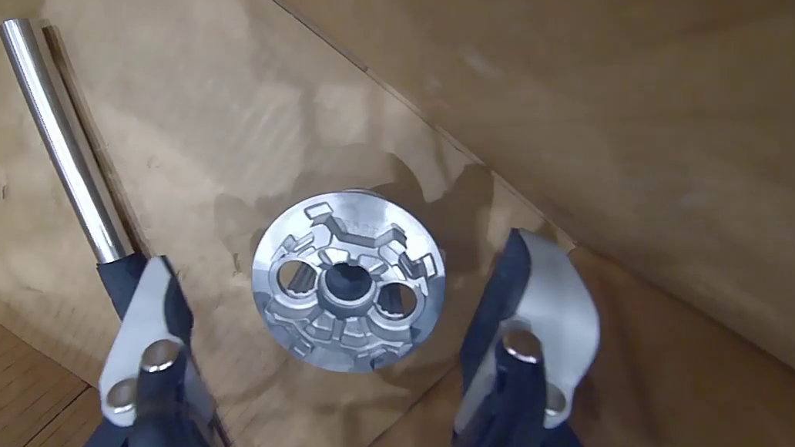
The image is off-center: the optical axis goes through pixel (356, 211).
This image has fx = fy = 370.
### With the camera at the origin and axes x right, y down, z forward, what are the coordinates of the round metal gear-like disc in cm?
(0.0, 2.2, 11.0)

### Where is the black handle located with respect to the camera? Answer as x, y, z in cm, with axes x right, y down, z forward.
(-10.2, 2.5, 16.8)

